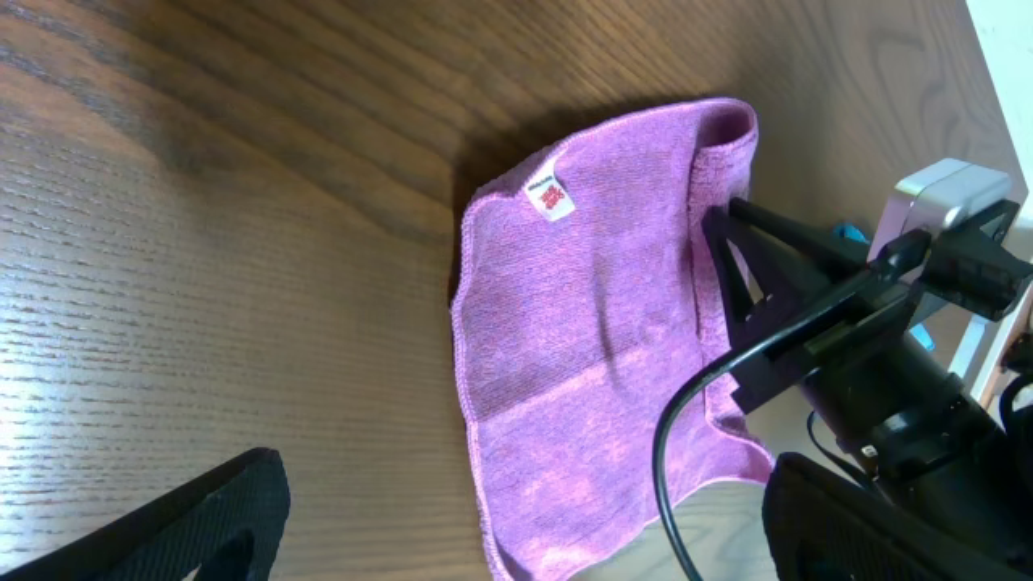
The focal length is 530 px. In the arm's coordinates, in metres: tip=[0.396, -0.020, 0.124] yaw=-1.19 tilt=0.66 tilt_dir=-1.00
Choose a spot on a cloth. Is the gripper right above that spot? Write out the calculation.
Cloth: pixel (589, 330)
Spot straight below the gripper: (299, 283)
Offset right in the picture: about 0.149 m
Offset up in the picture: about -0.054 m
Picture right, in the arm's axes = (cos(yaw), sin(yaw)) = (cos(-1.19), sin(-1.19)) = (0.372, -0.928)
Picture up, in the arm's axes = (-sin(yaw), cos(yaw)) = (0.928, 0.372)
Move = offset right * picture right + offset up * picture up = 0.149 * (0.372, -0.928) + (-0.054) * (0.928, 0.372) = (0.005, -0.158) m
New position = tip + move = (0.396, -0.020) + (0.005, -0.158) = (0.401, -0.178) m
Length of the move = sqrt(0.005^2 + (-0.158)^2) = 0.158 m
Lined up (within 0.02 m)? 0.158 >= 0.02, so no
